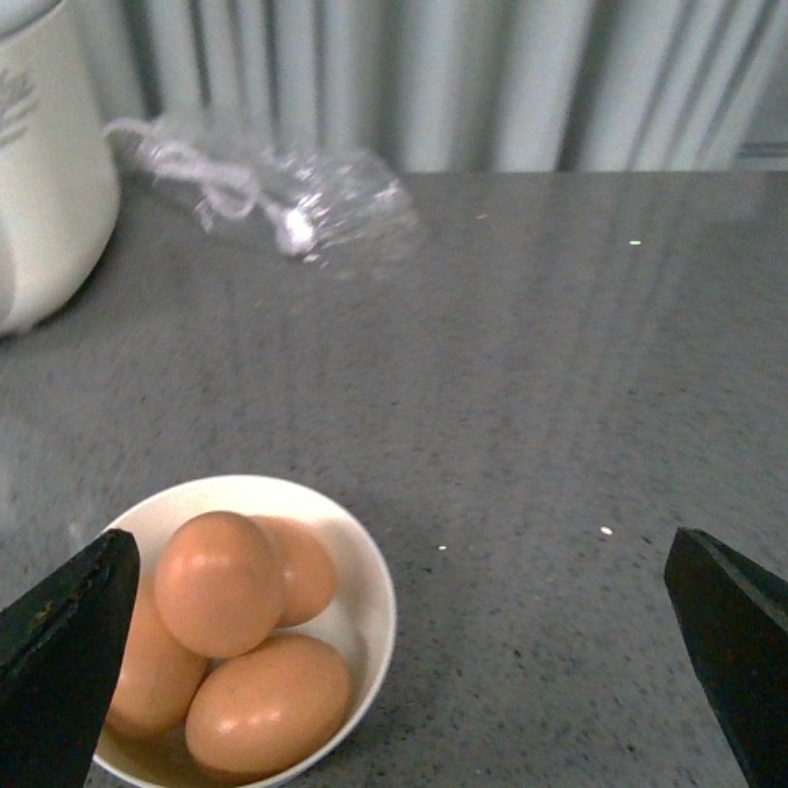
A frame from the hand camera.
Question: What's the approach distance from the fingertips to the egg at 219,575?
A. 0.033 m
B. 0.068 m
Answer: B

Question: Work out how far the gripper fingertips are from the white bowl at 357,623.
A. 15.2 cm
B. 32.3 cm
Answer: A

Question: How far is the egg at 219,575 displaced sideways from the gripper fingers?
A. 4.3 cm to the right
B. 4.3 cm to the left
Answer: B

